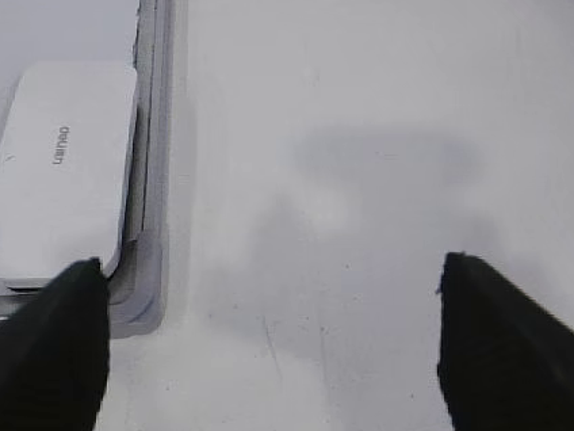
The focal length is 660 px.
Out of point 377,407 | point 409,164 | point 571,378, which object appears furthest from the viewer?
point 409,164

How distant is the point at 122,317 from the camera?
30.0 centimetres

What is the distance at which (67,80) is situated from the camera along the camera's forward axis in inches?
14.35

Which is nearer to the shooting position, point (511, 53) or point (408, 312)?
point (408, 312)

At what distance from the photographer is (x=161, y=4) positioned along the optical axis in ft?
1.386

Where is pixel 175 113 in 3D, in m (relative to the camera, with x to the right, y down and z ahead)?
(-0.065, -0.059, 0.382)

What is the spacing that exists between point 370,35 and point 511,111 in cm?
10.1

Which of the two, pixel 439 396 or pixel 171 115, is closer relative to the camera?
pixel 439 396

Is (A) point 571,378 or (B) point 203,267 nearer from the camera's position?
(A) point 571,378

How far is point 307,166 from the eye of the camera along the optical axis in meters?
0.367

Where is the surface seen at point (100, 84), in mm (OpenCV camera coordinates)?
(-103, -73, 364)

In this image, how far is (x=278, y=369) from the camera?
1.006 ft

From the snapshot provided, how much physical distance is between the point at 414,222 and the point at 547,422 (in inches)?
10.66

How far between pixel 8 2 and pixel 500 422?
0.417 m

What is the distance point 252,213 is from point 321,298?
5.9 centimetres

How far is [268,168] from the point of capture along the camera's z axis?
1.196 ft

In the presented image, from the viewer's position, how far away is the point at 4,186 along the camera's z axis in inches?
12.67

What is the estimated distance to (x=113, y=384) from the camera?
299 mm

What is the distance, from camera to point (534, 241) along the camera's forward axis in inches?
13.70

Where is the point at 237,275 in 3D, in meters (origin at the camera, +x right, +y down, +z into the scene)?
(-0.024, 0.029, 0.329)

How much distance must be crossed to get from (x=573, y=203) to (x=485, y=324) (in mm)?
290

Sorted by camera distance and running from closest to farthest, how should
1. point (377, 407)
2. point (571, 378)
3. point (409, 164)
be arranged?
point (571, 378), point (377, 407), point (409, 164)

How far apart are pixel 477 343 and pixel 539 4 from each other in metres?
0.410
